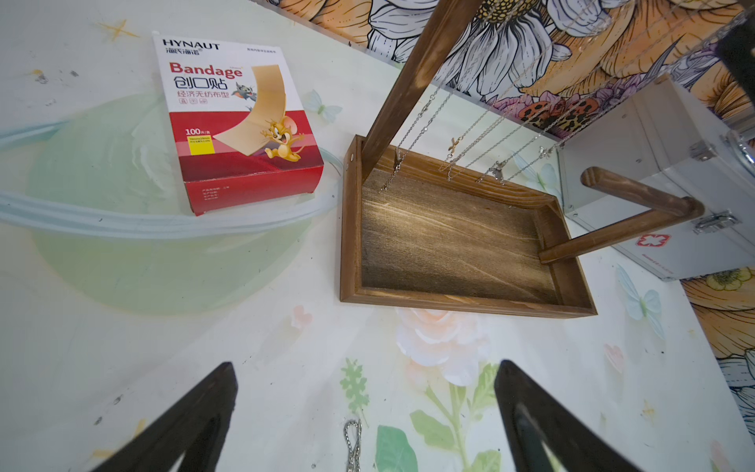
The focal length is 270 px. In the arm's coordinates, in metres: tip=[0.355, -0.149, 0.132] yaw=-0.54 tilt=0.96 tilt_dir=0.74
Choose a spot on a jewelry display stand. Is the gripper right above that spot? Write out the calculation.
Jewelry display stand: at (460, 243)
Where the gripper would land: (306, 369)
Error right in the image ≈ 0.168 m
Error up in the image ≈ 0.123 m
Image right, in the arm's axes = (cos(yaw), sin(yaw)) = (cos(-0.54), sin(-0.54)) = (0.858, -0.514)
Image up, in the arm's axes = (-sin(yaw), cos(yaw)) = (0.514, 0.858)
Move = error right × image right + error up × image up = 0.168 × (0.858, -0.514) + 0.123 × (0.514, 0.858) = (0.207, 0.019) m
New position = tip + move = (0.355, -0.149) + (0.207, 0.019) = (0.562, -0.130) m
Distance to move = √(0.207² + 0.019²) = 0.208 m
Lined up (within 0.02 m)? 0.208 ≥ 0.02, so no
